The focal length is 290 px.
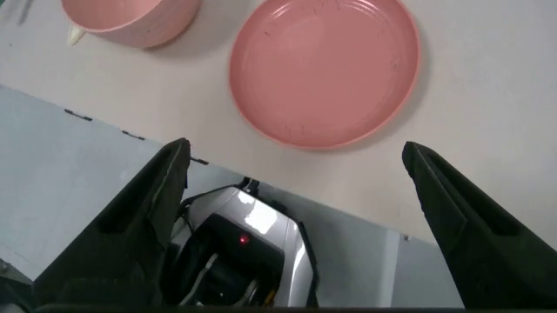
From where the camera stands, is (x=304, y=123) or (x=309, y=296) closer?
(x=304, y=123)

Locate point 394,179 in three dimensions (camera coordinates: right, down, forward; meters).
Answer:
(0.107, 0.021, 0.254)

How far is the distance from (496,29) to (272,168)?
253mm

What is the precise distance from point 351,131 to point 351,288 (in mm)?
825

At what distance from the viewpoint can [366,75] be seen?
11.03 inches

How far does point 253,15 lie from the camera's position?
0.30m

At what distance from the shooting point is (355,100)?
0.915 ft

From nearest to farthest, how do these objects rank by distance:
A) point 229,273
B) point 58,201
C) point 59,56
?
point 59,56 → point 229,273 → point 58,201

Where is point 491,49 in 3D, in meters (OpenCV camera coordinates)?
(0.204, -0.101, 0.265)

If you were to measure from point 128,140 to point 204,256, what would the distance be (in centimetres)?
70.0

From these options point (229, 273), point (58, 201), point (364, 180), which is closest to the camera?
point (364, 180)

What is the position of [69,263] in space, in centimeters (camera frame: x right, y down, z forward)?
(-5.1, 2.6, 6.9)

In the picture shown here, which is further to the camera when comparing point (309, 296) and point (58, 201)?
point (58, 201)

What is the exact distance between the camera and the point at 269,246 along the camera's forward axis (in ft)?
3.24

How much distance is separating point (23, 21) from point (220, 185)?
0.80 meters

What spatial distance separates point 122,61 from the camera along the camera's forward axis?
0.36m

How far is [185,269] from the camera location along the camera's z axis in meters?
0.93

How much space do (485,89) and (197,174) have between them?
3.479ft

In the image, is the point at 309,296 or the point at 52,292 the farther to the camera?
the point at 309,296

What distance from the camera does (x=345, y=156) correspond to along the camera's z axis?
0.881ft

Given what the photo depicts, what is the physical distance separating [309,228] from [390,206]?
2.574 ft

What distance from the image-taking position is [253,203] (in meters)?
1.06

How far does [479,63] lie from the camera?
264 mm
